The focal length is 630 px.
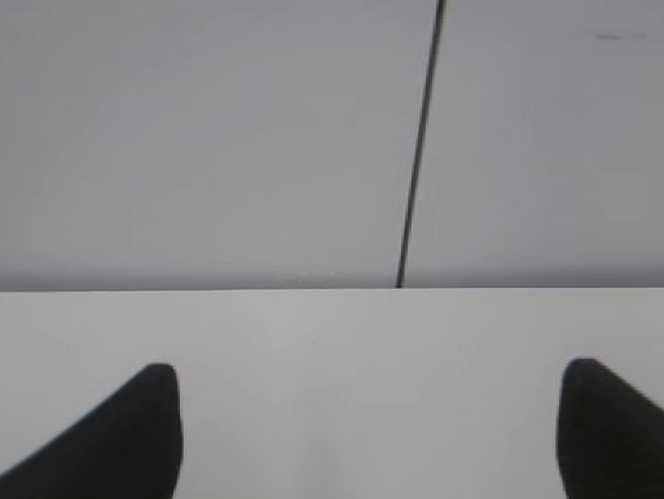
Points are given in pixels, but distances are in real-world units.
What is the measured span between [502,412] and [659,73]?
11.29 inches

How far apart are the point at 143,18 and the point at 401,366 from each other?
0.315 m

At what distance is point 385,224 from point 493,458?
0.223 metres

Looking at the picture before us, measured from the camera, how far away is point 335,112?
0.498 m

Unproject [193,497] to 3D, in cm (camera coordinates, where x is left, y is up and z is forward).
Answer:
(8.4, -15.1, 40.4)

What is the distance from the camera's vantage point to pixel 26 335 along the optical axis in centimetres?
52.5

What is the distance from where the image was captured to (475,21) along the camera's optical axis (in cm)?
45.4

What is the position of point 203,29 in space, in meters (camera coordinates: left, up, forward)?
(0.092, 0.158, 0.456)

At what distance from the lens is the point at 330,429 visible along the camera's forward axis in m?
0.441

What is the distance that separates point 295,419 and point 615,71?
0.354m

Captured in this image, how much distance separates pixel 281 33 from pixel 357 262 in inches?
8.75

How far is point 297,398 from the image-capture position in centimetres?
46.5

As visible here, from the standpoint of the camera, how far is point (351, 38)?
46.1cm

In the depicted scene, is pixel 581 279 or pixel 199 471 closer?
pixel 199 471

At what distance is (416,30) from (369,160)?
113 mm

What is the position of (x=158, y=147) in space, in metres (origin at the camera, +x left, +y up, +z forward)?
(0.139, 0.082, 0.515)

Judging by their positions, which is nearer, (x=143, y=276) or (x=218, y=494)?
(x=218, y=494)

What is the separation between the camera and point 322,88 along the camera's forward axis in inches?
19.11

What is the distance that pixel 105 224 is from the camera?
0.560 meters

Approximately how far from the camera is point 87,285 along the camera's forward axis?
0.598 meters
